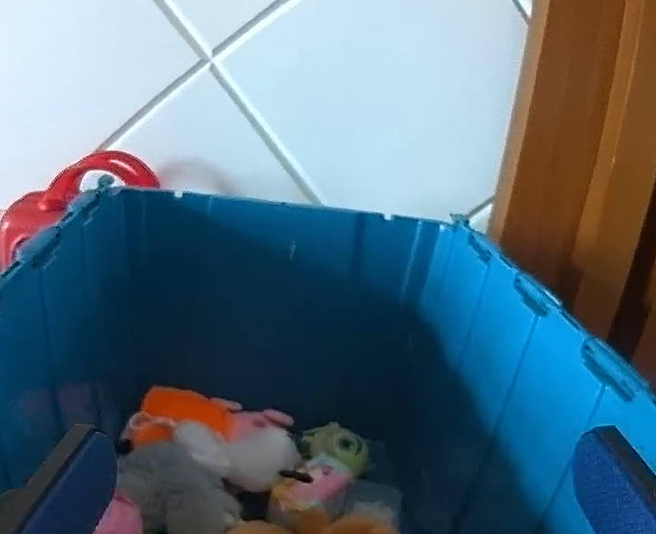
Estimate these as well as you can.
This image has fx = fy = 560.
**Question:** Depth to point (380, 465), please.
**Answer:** 61.2 cm

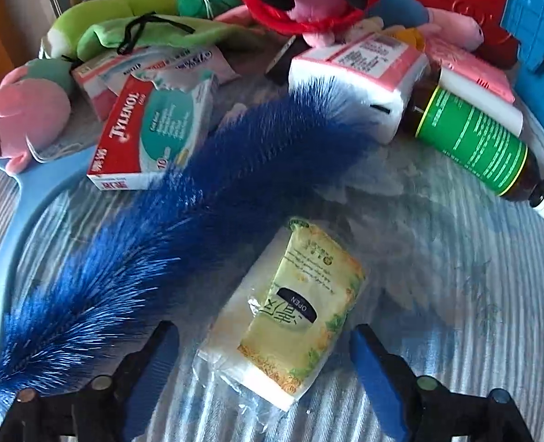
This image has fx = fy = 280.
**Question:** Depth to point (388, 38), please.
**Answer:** 20.5 cm

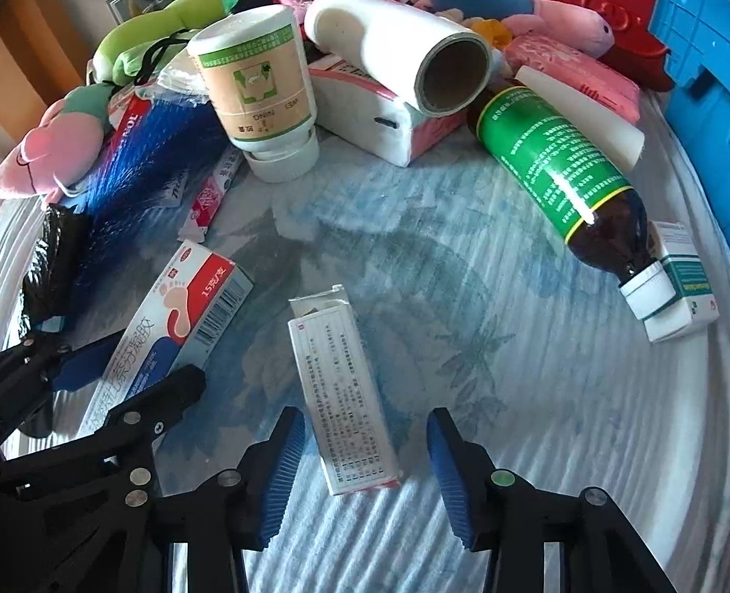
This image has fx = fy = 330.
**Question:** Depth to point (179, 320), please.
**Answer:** 12.4 cm

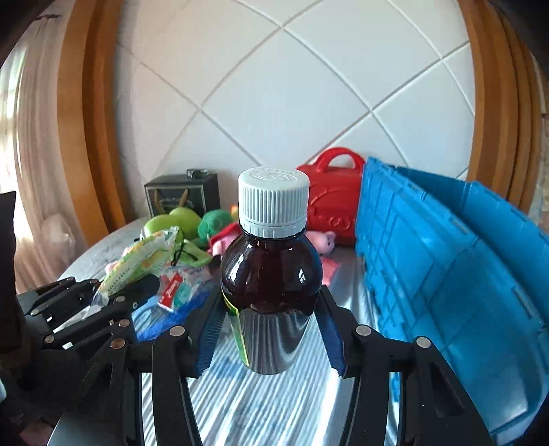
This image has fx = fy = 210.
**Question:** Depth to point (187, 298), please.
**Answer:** 42.6 cm

